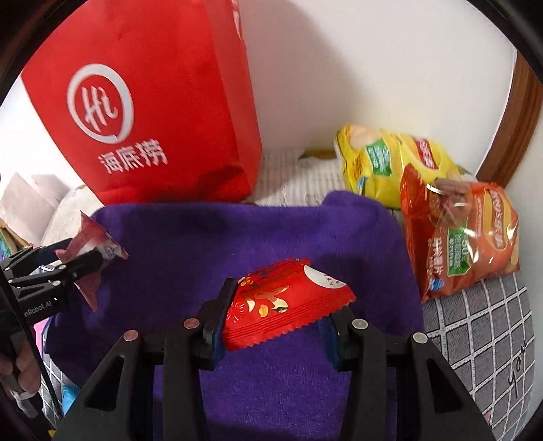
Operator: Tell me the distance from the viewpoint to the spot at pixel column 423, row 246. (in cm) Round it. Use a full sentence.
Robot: Looking through the camera, the spot at pixel column 423, row 246 is about 14 centimetres away.
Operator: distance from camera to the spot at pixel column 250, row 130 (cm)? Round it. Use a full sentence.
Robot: Judging by eye, the spot at pixel column 250, row 130 is 20 centimetres from the camera.
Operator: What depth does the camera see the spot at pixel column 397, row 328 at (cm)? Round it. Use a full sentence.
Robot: The scene depth at the spot at pixel column 397, row 328 is 11 centimetres.
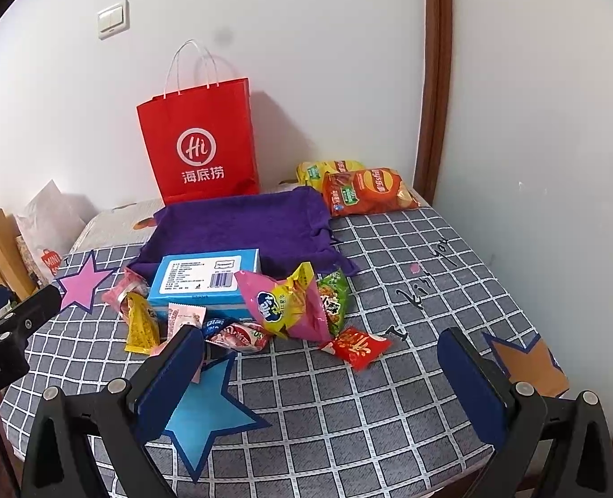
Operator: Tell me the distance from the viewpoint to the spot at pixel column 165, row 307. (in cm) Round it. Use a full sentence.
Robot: Looking through the camera, the spot at pixel column 165, row 307 is about 34 centimetres away.
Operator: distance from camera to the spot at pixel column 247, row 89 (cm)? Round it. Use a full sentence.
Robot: Judging by eye, the spot at pixel column 247, row 89 is 48 centimetres from the camera.
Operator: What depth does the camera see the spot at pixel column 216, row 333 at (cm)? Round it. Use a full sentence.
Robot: The scene depth at the spot at pixel column 216, row 333 is 32 centimetres.
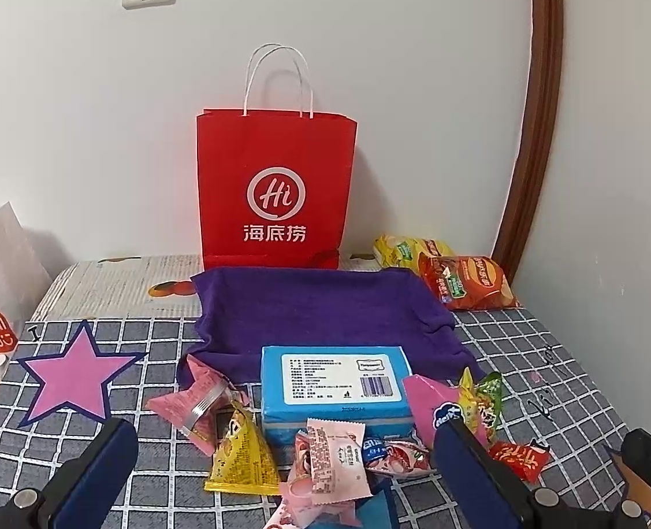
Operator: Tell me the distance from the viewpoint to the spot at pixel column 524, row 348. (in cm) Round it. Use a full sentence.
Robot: Looking through the camera, the spot at pixel column 524, row 348 is about 51 centimetres away.
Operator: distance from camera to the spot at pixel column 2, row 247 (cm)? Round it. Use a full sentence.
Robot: Judging by eye, the spot at pixel column 2, row 247 is 41 centimetres from the camera.
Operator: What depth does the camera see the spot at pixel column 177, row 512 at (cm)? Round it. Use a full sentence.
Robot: The scene depth at the spot at pixel column 177, row 512 is 23 centimetres.
